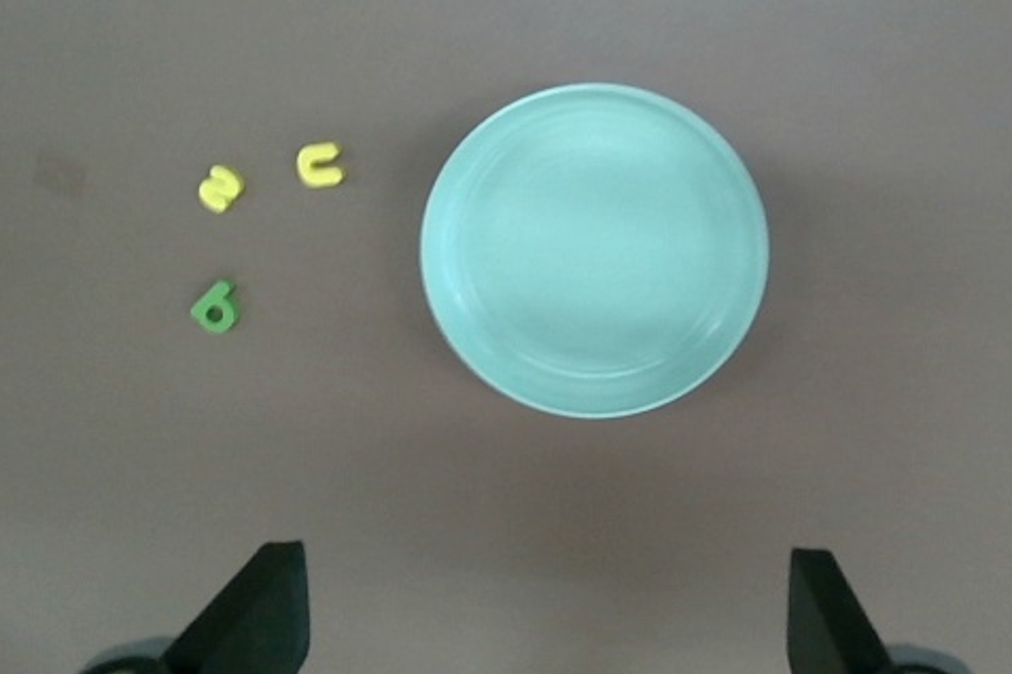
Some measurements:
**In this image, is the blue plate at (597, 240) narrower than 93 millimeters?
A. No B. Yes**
A. No

